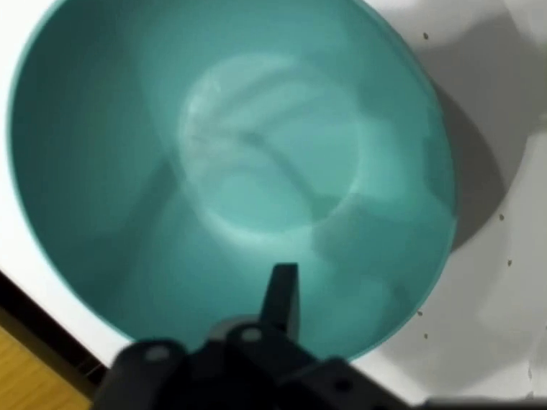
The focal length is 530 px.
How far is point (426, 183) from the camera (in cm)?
22.5
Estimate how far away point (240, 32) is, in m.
0.23
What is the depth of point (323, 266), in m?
0.27
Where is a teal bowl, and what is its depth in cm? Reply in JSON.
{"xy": [229, 143], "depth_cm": 25.9}
